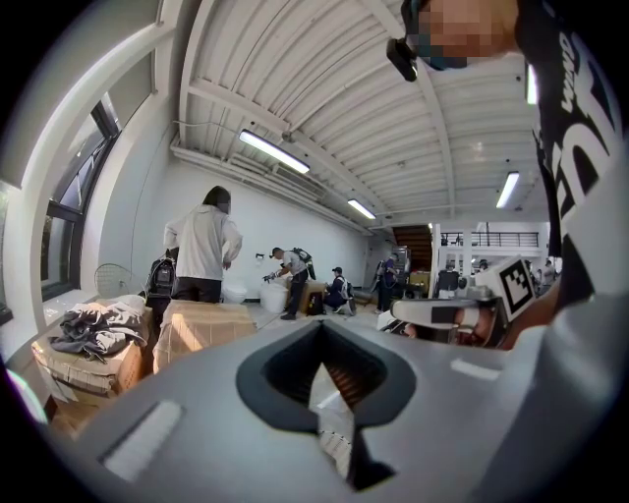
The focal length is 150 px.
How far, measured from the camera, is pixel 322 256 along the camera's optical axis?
4294mm

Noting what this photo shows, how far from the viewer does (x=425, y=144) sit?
1.561 metres

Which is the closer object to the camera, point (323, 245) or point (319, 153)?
point (319, 153)

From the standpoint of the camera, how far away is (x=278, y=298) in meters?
2.650

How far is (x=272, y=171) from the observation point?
2.557m

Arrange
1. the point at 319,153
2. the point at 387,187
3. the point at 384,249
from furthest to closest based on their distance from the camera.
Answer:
1. the point at 384,249
2. the point at 387,187
3. the point at 319,153

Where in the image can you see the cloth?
[92,325]

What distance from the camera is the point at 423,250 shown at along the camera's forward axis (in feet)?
15.029

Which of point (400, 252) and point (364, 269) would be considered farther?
point (364, 269)

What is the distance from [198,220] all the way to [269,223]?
2.377m

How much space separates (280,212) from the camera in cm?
336.9

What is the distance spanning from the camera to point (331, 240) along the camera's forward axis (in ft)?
14.908

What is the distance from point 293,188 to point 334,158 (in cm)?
111.6

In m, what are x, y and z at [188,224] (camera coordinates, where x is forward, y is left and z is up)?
(0.840, 0.939, 0.191)

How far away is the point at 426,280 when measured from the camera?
3610 mm

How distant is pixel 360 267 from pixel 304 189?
12.639 ft

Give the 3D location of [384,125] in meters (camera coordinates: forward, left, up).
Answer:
(1.466, -0.842, 1.631)

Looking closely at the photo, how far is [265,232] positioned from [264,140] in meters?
1.881
